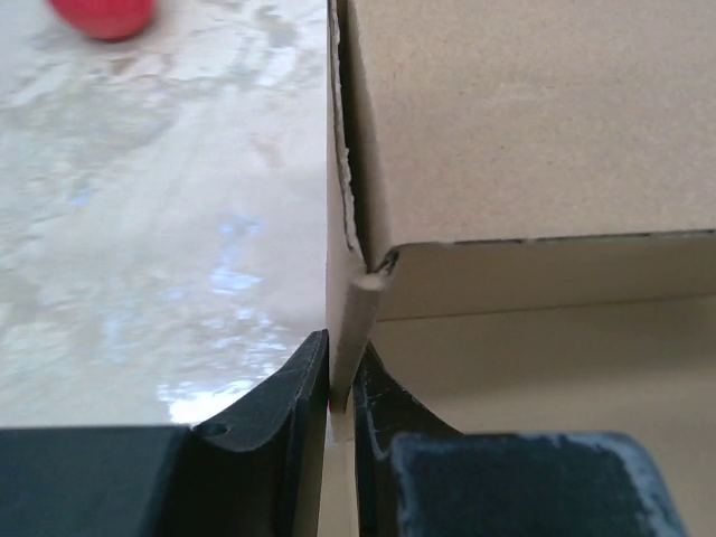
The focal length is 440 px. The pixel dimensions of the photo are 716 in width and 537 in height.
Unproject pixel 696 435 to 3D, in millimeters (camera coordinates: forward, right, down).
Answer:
(242, 186, 92)

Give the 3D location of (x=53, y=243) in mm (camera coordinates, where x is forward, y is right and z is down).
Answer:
(286, -207, -19)

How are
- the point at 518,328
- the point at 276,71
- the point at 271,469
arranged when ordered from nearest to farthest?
the point at 271,469 → the point at 518,328 → the point at 276,71

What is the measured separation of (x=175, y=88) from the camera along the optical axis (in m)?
0.326

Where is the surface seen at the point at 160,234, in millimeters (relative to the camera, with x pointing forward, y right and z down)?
(289, -136, -25)

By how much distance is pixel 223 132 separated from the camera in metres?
0.315

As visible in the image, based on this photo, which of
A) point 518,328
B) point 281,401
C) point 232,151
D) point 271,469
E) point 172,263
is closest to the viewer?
point 271,469

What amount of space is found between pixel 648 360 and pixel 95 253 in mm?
348

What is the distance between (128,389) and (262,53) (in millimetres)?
262

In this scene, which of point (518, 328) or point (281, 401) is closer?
point (281, 401)

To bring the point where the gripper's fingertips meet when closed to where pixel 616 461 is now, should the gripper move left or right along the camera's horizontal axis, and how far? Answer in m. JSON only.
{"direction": "right", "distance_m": 0.027}

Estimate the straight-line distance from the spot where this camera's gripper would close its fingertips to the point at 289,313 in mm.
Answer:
132

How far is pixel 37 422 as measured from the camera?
0.251m

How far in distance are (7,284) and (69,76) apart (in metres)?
0.165

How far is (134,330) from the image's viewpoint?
269 millimetres

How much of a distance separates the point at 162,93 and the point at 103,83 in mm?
47

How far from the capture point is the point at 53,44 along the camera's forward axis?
0.337 meters

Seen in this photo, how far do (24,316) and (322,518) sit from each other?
22.1cm

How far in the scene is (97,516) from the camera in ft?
0.096

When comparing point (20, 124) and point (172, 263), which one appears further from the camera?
point (20, 124)

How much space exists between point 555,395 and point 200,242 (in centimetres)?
23.9

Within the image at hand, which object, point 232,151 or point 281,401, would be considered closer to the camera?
point 281,401

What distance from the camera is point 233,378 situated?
26.1 cm

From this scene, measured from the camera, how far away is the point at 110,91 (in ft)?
1.064

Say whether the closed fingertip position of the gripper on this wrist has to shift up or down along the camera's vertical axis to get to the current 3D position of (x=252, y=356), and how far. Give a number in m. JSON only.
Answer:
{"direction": "down", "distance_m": 0.027}

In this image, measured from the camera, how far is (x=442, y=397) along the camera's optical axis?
248 mm

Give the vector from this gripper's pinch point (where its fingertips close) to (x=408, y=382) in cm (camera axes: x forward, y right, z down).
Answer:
(10.0, 3.3, 3.8)
